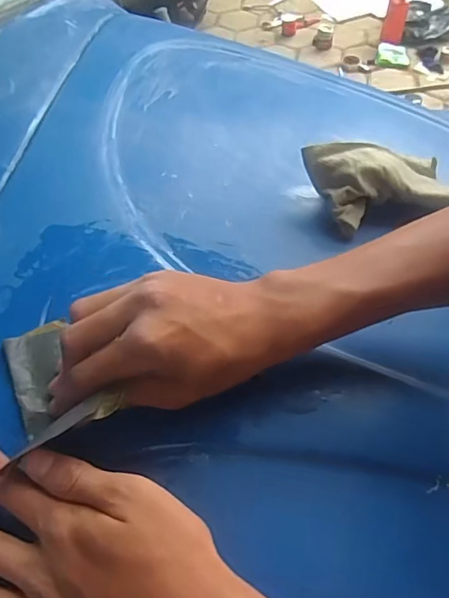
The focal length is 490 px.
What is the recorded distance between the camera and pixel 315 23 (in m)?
2.24

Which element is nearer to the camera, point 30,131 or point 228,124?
point 30,131

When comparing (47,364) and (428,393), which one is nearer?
(47,364)

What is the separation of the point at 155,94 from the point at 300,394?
370 millimetres

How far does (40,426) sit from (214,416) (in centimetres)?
10.5

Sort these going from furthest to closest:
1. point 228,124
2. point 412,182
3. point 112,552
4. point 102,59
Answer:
point 102,59 → point 228,124 → point 412,182 → point 112,552

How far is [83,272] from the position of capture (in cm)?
36.1

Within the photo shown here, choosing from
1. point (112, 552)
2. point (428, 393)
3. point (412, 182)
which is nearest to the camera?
point (112, 552)

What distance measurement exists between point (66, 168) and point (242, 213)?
0.16 metres

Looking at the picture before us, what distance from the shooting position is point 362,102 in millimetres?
599

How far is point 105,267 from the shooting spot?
1.205ft

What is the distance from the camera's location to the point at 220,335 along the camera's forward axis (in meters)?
0.28

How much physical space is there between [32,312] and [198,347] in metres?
0.14

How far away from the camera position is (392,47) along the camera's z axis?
6.857ft

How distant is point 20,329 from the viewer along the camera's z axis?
0.33m

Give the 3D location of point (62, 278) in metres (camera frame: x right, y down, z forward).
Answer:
(-0.116, -0.014, 0.354)

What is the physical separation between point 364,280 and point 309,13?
2436 millimetres

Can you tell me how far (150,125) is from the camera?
48.7 cm

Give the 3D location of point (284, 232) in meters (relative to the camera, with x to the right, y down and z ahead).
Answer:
(0.052, -0.058, 0.423)

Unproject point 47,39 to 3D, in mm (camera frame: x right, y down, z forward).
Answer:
(-204, -299, 570)

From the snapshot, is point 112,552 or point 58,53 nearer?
point 112,552

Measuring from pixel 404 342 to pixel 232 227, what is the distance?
16.7 cm

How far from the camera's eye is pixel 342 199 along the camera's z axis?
41.4 cm
